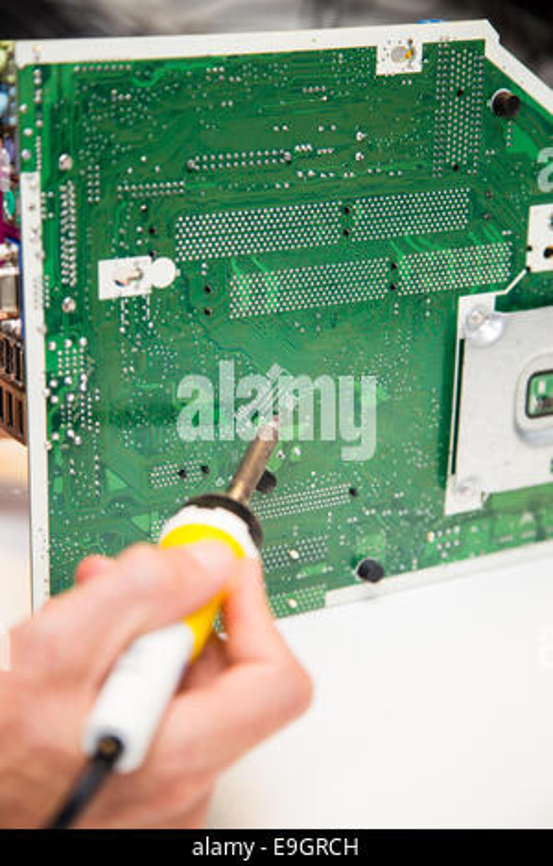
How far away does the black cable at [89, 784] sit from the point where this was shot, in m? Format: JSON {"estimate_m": 0.585}
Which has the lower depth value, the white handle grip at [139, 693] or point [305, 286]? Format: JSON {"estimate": "white handle grip at [139, 693]"}
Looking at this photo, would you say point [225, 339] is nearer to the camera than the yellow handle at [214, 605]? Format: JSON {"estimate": false}
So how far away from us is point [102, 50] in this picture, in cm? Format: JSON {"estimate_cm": 77.3}
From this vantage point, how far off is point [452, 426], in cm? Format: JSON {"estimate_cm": 93.4}
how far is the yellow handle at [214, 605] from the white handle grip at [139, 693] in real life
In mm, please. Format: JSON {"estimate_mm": 69}
